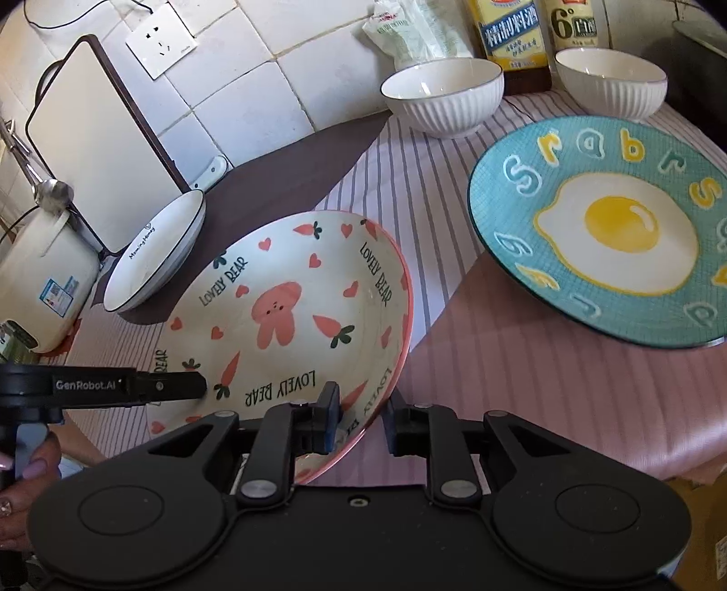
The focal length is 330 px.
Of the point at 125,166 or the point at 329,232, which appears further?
the point at 125,166

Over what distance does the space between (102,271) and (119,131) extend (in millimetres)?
304

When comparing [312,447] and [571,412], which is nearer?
[312,447]

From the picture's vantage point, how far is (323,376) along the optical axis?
0.585 feet

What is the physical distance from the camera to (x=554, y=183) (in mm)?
203

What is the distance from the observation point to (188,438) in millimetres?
75

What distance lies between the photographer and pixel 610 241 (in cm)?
16.8

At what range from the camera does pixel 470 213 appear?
0.182 m

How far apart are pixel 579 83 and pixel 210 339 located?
383 millimetres

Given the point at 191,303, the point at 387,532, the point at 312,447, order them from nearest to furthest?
the point at 387,532, the point at 312,447, the point at 191,303

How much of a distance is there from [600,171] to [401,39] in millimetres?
257

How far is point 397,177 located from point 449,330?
160 mm

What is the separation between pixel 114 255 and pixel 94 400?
1.811 ft

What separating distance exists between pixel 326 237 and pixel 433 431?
17.0 cm

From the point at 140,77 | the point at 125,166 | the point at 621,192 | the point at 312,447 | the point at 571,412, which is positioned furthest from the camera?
the point at 125,166

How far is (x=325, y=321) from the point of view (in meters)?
0.199

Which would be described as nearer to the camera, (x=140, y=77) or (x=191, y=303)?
(x=191, y=303)

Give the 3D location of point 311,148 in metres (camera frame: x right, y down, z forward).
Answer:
(-0.058, -0.208, 0.386)

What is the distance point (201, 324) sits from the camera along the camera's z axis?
0.801 feet

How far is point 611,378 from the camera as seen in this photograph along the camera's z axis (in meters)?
0.135

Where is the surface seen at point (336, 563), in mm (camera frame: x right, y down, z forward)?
(-3, 37, 40)

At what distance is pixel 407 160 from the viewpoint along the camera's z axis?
29.1cm

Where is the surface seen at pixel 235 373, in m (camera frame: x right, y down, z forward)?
(-0.077, 0.038, 0.201)
